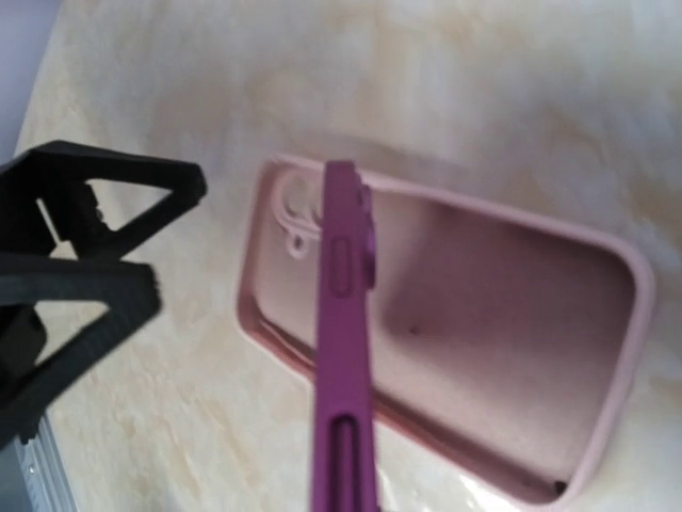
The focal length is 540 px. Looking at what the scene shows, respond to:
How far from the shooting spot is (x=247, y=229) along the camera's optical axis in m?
0.233

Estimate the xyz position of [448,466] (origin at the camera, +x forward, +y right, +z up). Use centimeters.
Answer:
(16.2, 3.5, -6.6)

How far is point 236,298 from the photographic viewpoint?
23.3 centimetres

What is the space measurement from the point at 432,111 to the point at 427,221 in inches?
1.42

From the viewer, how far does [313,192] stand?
209 mm

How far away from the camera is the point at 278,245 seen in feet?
0.728

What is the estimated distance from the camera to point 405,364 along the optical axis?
17.6 cm

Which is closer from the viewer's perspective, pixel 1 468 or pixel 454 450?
pixel 454 450

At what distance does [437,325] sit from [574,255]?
0.049 metres

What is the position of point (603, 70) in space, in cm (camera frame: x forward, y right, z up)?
(13.3, 7.2, 5.0)

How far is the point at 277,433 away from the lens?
219 mm

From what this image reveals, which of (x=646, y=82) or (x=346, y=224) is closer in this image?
(x=346, y=224)

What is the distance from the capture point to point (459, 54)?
165 millimetres

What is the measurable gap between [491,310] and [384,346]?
0.139 ft

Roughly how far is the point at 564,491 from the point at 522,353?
0.131ft

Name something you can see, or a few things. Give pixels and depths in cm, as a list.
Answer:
- phone case [501,320]: 15.3 cm

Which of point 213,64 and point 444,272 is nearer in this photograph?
point 444,272

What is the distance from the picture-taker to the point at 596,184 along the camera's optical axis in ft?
0.442
